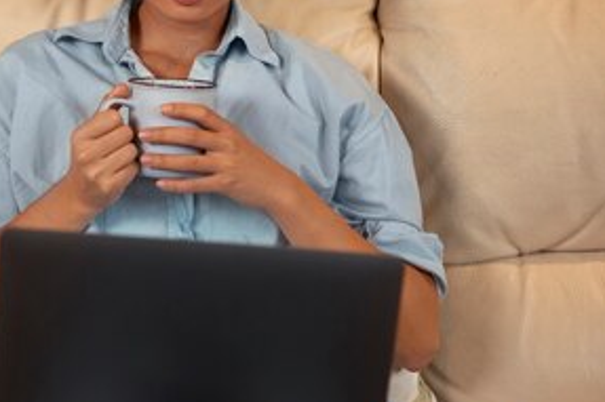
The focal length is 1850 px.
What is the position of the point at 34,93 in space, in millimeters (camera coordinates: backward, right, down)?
(-2023, -295, -118)

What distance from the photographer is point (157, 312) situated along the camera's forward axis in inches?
61.7

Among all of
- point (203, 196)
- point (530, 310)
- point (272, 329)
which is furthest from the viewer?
point (530, 310)

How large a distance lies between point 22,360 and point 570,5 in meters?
1.02

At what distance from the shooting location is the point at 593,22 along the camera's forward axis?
92.5 inches

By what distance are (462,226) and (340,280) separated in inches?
30.3

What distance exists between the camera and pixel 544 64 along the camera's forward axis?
2.32m

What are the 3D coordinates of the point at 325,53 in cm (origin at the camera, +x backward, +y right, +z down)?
(-215, 3, -17)

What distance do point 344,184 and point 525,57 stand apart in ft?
1.22

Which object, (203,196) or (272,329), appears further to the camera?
(203,196)

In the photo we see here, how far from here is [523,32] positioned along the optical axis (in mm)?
2323

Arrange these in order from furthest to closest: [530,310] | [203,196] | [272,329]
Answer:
[530,310]
[203,196]
[272,329]

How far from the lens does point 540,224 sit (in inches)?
92.0

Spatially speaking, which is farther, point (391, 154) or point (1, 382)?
point (391, 154)

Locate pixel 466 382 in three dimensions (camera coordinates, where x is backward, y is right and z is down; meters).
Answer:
(-2.31, 0.20, 0.22)

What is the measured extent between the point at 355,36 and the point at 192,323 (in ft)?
2.73

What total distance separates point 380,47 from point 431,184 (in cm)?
19

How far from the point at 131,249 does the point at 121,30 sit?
579mm

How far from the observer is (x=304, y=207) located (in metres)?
1.89

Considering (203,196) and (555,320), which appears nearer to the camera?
(203,196)

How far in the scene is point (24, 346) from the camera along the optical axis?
1.60 metres

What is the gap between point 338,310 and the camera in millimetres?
1569

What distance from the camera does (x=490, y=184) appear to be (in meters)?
2.31
